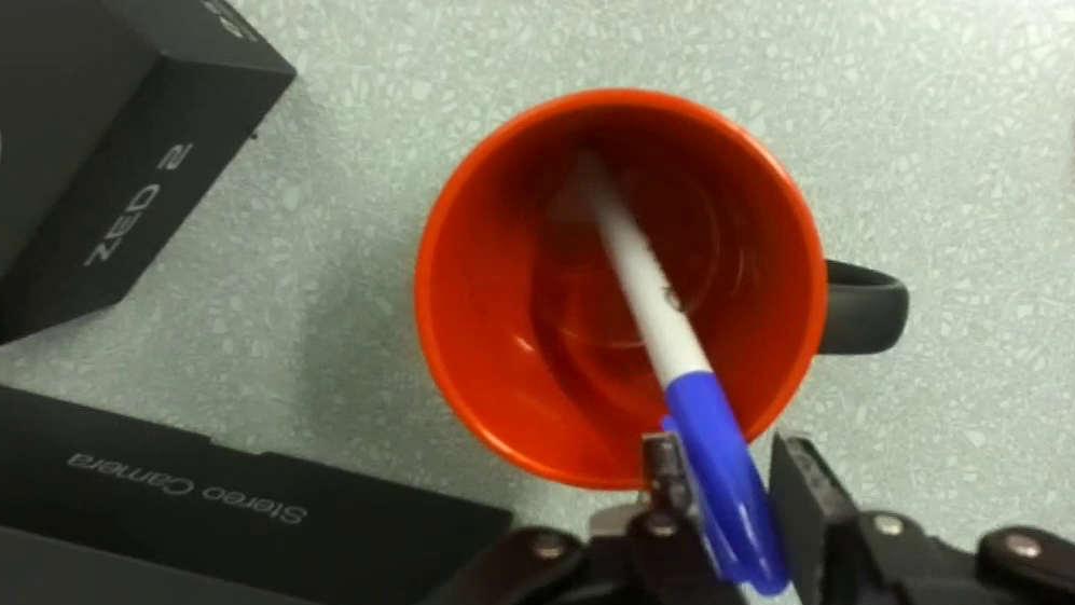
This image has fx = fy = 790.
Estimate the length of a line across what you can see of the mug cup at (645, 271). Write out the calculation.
Actual size ~ 8.7 cm
Edges: (427, 364), (806, 203)
Size in the image = sqrt((806 - 427)**2 + (364 - 203)**2) = 412 px
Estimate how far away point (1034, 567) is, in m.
0.11
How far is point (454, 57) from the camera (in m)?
0.24
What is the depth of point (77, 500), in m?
0.23
